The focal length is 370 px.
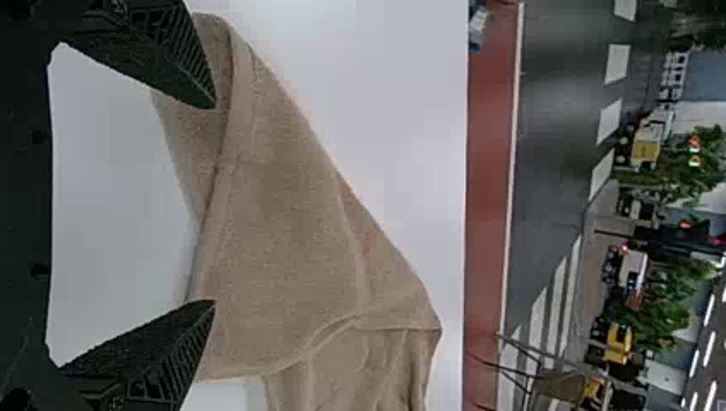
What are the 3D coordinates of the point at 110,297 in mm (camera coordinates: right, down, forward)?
(-166, 61, 242)

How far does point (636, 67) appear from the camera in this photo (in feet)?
24.947

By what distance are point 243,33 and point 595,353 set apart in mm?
9487

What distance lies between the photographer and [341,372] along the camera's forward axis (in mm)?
424

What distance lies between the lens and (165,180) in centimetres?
25.7

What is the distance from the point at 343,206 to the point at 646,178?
892.2 cm

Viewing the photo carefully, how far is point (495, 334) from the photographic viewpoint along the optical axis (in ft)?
11.482

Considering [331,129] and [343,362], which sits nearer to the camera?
[331,129]

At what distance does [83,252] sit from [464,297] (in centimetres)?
280.9

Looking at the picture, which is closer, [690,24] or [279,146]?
[279,146]

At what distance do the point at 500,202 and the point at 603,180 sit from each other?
5294mm

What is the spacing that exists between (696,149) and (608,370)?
16.032 ft

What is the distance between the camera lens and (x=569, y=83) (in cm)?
407.7

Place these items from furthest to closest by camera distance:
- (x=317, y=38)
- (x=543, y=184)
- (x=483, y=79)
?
(x=543, y=184), (x=483, y=79), (x=317, y=38)

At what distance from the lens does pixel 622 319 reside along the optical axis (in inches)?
345.78

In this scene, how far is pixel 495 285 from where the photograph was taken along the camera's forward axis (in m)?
3.279

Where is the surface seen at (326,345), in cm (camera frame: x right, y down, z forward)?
(-3.9, 15.0, 39.3)

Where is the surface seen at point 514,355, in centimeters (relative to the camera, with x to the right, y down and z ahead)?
(170.0, 170.3, 414.0)

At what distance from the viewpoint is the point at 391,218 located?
464mm

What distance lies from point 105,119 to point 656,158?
377.82 inches

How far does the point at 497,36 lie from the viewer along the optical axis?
8.125ft

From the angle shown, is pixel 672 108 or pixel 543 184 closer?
pixel 543 184

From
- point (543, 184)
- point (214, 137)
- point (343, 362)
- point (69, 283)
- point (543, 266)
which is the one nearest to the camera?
point (69, 283)
